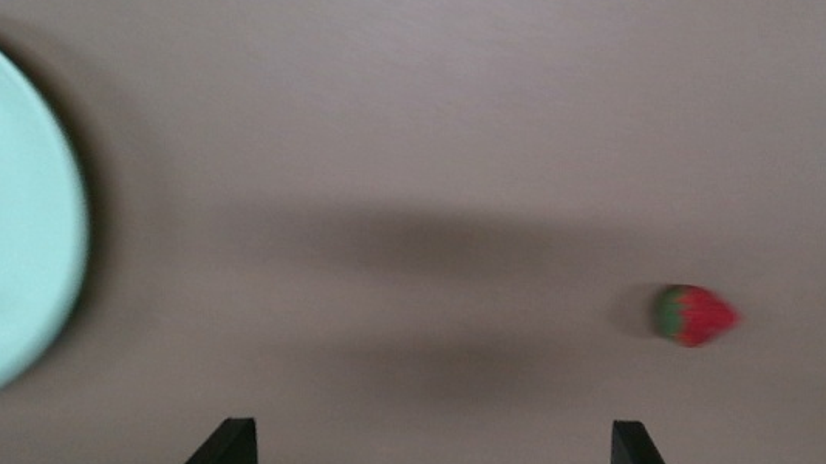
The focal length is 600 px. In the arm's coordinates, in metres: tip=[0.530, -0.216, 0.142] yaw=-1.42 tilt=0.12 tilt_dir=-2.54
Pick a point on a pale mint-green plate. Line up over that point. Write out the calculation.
Pale mint-green plate: pixel (30, 200)
Going straight down, the gripper lands at: (438, 271)
Offset right in the picture ≈ -0.195 m
Offset up in the picture ≈ 0.045 m
Picture right, in the arm's axes = (cos(yaw), sin(yaw)) = (cos(-1.42), sin(-1.42)) = (0.150, -0.989)
Picture up, in the arm's axes = (-sin(yaw), cos(yaw)) = (0.989, 0.150)
Move = offset right × picture right + offset up × picture up = -0.195 × (0.150, -0.989) + 0.045 × (0.989, 0.150) = (0.015, 0.200) m
New position = tip + move = (0.530, -0.216) + (0.015, 0.200) = (0.545, -0.016) m
Distance to move = √(0.015² + 0.200²) = 0.201 m
Lined up already (within 0.02 m)? 0.201 ≥ 0.02, so no
